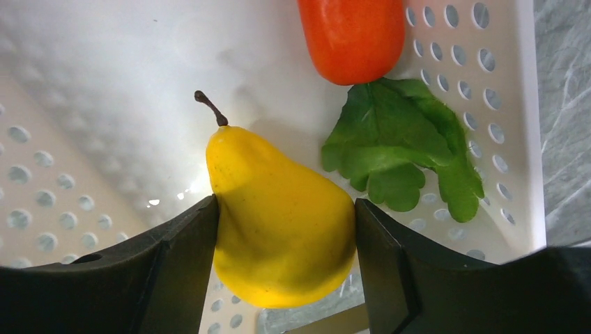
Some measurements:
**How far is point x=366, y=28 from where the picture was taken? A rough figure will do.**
About 12 centimeters.

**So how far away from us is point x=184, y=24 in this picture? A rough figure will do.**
I'd say 15 centimeters.

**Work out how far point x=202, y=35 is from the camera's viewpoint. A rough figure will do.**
15 centimeters, roughly.

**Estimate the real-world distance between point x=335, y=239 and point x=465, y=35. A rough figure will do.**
Around 9 centimeters, point to point.

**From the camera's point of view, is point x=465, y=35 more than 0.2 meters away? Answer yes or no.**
no

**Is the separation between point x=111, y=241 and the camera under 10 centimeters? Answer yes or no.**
no

